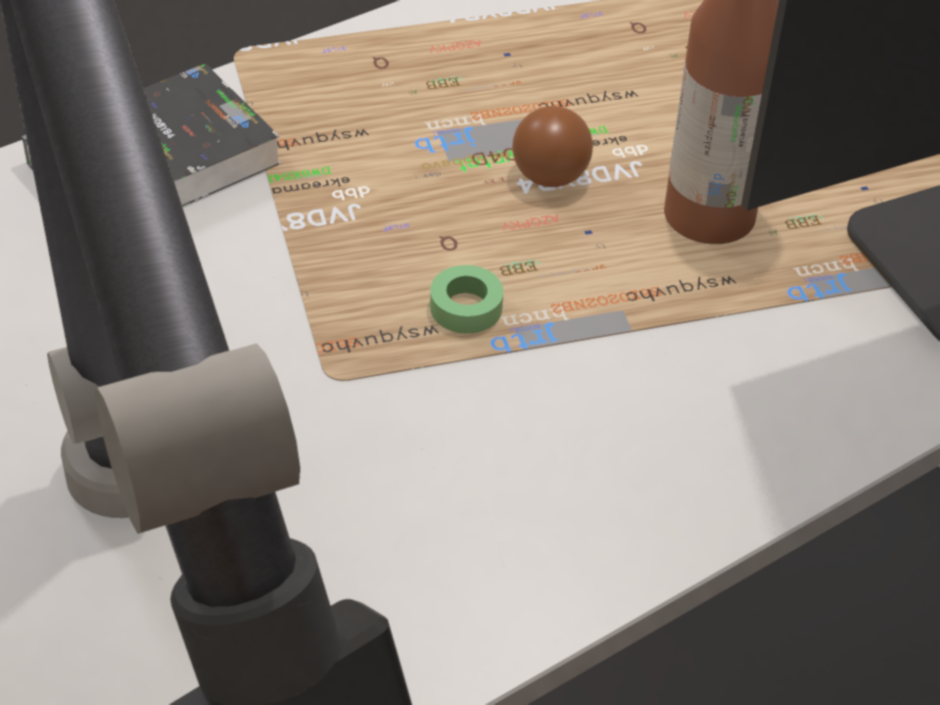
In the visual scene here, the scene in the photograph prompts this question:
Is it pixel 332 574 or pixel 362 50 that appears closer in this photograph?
pixel 332 574

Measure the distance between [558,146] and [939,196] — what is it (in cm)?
32.2

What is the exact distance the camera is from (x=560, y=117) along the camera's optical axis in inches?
57.27

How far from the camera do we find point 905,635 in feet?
6.56

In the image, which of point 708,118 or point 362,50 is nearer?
point 708,118

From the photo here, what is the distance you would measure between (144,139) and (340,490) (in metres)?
0.49

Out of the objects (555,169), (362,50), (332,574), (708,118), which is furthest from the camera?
(362,50)

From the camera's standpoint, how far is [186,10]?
2.77 m

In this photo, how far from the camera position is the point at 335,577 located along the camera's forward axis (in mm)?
1214

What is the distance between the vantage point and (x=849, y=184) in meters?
1.51

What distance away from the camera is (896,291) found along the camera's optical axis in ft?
4.65

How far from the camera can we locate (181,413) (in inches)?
28.81

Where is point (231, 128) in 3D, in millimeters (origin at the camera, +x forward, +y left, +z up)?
(1488, 197, 185)

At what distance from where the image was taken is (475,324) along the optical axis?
1.37m

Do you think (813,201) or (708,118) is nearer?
(708,118)

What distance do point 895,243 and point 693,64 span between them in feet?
0.78

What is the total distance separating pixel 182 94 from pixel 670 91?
0.43 metres

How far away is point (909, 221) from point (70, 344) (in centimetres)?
69.6

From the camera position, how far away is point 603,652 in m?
1.20

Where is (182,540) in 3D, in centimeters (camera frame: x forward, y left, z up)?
(76.2, 12.2, -7.9)

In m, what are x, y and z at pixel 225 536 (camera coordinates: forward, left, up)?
(0.756, 0.103, -0.077)

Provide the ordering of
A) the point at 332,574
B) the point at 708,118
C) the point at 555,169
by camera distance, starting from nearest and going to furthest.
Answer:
the point at 332,574 → the point at 708,118 → the point at 555,169

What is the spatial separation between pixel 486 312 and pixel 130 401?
0.65 metres
